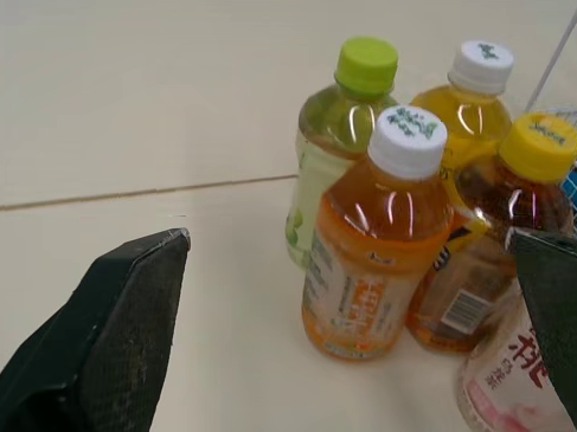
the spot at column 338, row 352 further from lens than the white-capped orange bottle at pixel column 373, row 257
Yep

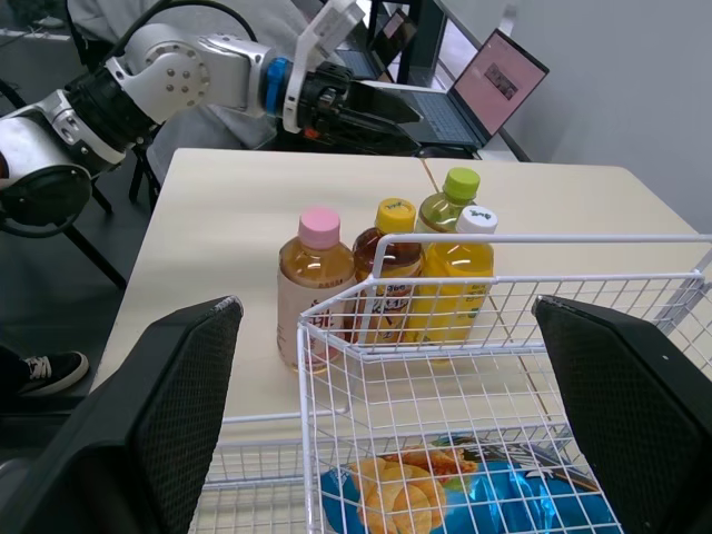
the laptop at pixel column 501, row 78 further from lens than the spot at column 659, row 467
Yep

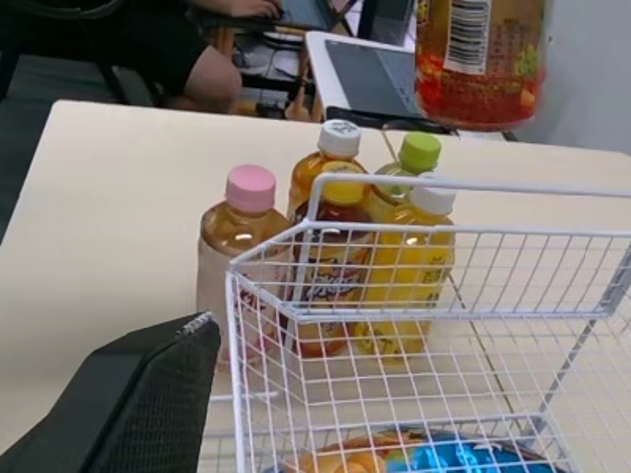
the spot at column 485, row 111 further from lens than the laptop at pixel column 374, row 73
Nope

